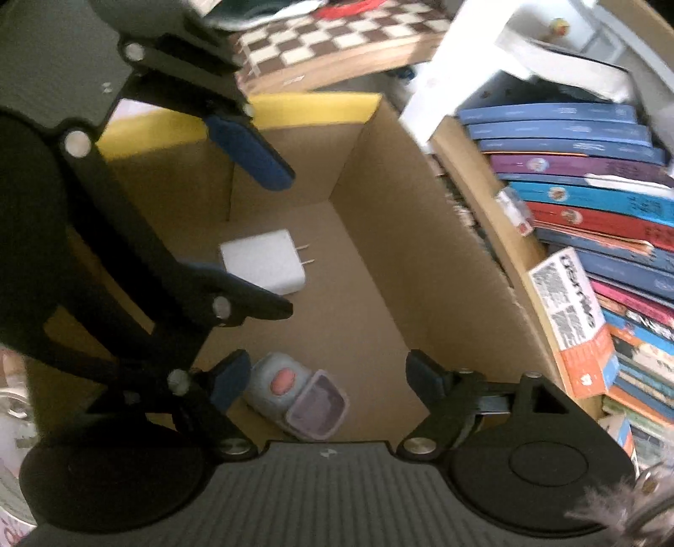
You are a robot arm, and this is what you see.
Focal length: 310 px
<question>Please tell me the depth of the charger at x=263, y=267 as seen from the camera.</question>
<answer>8.1 inches</answer>
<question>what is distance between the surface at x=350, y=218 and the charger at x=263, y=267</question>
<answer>3.7 inches</answer>
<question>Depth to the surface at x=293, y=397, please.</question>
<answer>6.4 inches</answer>
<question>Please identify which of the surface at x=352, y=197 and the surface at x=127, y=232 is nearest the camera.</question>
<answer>the surface at x=127, y=232</answer>
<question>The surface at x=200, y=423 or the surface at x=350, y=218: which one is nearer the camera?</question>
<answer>the surface at x=200, y=423</answer>
